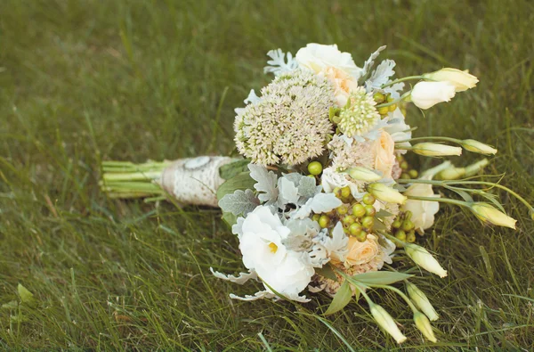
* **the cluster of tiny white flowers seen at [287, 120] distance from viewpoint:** 736 mm
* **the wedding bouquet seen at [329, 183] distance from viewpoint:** 734 mm
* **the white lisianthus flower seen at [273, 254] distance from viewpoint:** 740 mm
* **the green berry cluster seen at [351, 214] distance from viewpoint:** 733 mm
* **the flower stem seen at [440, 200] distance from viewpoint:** 736 mm
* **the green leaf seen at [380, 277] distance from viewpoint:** 712 mm
